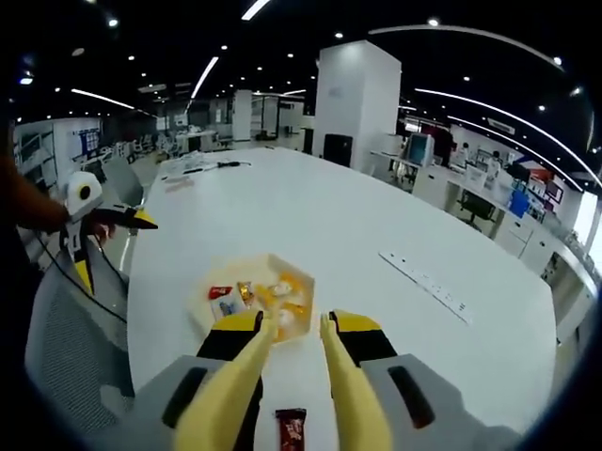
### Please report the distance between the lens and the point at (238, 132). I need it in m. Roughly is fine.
5.90 meters.

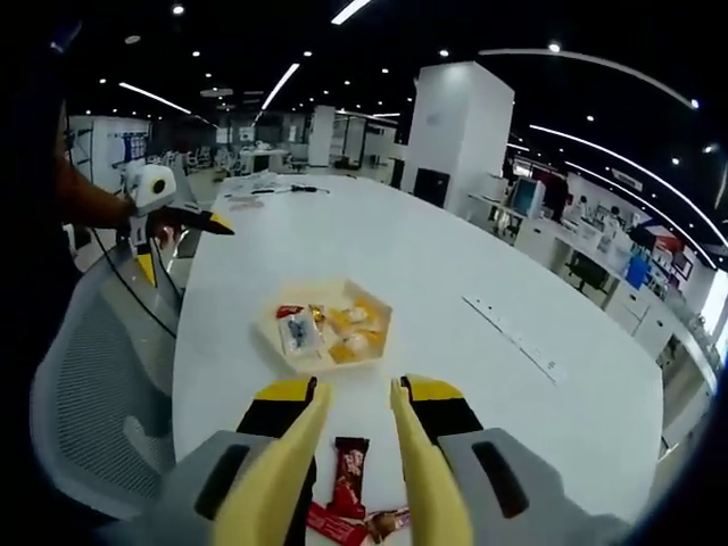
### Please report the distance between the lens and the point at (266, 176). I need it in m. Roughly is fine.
1.30 meters.

